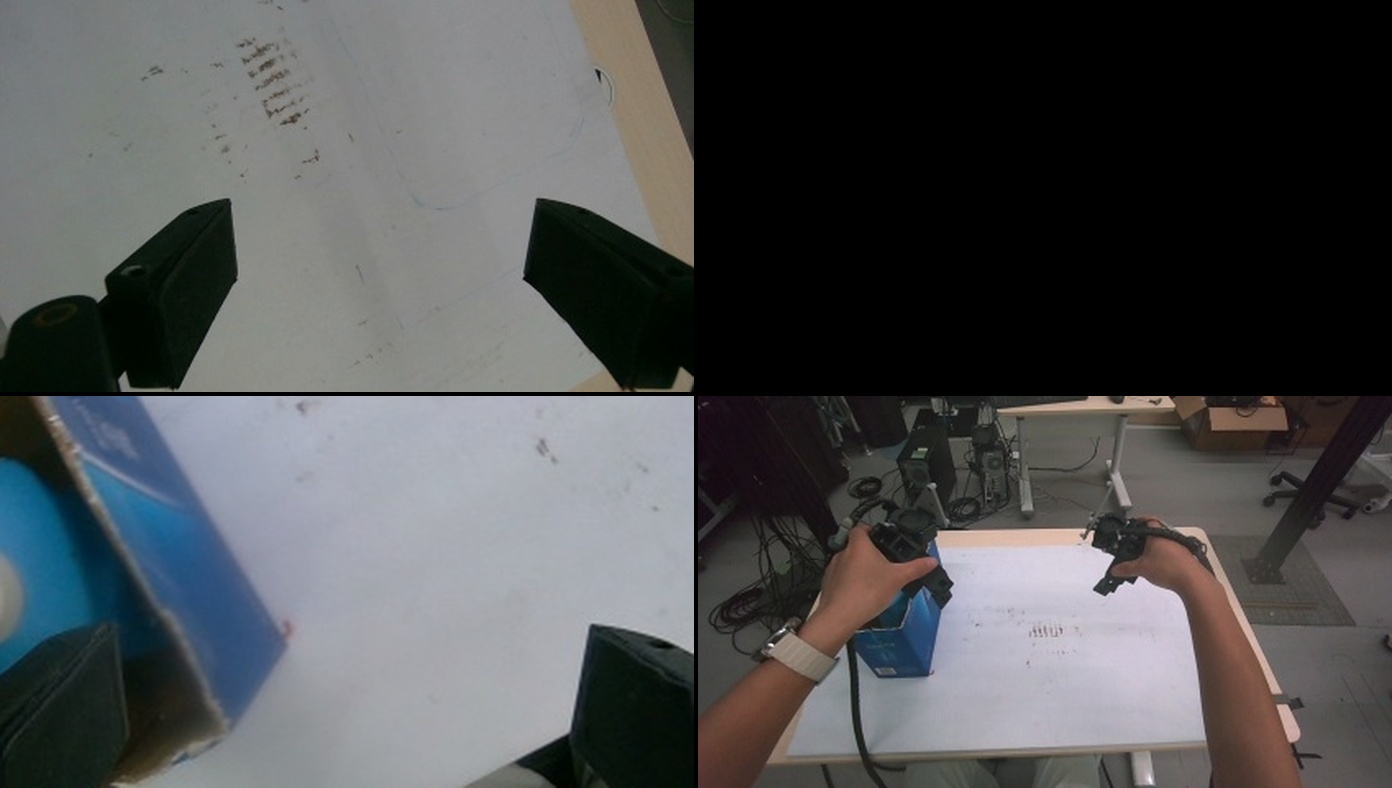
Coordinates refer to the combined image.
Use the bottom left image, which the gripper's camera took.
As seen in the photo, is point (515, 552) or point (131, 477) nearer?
point (131, 477)

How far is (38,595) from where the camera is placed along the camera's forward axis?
0.158 m

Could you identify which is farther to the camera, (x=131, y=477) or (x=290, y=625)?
(x=290, y=625)

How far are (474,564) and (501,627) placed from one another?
1.68 inches

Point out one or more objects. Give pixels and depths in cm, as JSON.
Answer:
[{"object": "blue bottle", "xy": [44, 544], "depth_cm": 16.5}]

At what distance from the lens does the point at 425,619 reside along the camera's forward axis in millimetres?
334

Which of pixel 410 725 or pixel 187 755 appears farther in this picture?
pixel 410 725

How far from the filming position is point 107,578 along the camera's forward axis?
18.0 centimetres

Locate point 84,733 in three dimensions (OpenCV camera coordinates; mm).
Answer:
(-41, 22, 78)

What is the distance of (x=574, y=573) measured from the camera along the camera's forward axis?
33.3 cm

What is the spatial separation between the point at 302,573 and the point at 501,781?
1.001 ft

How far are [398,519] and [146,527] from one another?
6.79 inches

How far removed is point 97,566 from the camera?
0.582ft

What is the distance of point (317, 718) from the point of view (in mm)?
338

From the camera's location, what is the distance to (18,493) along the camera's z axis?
0.169 metres

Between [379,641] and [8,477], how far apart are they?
223 mm

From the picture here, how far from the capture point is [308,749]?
0.340m

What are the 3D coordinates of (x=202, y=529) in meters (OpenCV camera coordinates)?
(-0.080, -0.035, 0.289)
